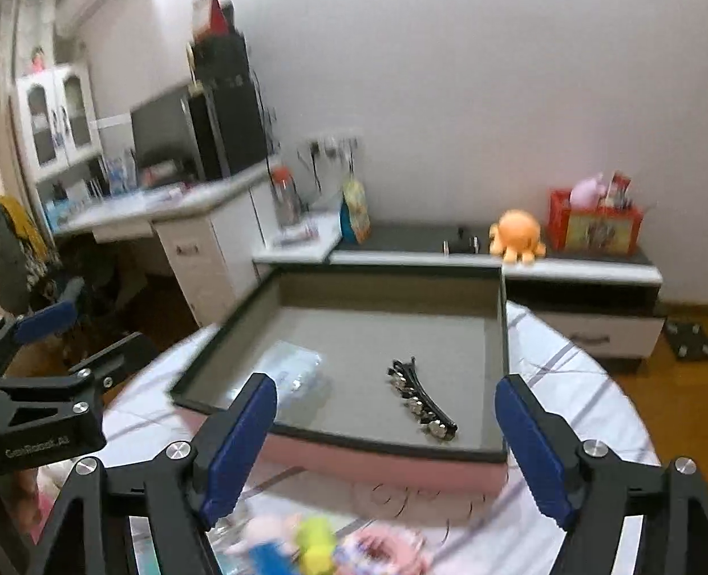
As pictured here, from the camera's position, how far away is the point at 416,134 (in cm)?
122.0

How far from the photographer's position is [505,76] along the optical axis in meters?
0.992

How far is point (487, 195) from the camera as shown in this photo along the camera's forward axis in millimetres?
1252

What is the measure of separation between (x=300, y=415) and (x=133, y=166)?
2.091m

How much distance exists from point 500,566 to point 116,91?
2.466m

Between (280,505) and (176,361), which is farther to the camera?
(176,361)

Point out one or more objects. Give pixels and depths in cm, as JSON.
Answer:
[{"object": "orange plush", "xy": [517, 234], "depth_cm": 100.4}]

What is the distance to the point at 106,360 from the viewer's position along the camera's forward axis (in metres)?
0.135

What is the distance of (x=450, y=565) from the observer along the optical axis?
168 millimetres

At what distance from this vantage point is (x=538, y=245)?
1031 millimetres

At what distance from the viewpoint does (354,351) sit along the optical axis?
1.188ft

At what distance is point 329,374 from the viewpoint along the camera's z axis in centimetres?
34.0

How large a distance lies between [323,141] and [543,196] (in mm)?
894

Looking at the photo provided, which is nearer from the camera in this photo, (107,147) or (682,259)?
(682,259)

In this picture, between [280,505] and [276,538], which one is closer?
[276,538]

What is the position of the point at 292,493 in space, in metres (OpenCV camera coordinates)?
(-0.051, 0.159, 0.237)

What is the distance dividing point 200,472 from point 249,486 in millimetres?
217

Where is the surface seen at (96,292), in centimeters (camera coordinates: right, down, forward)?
(-135.8, 2.7, 148.3)
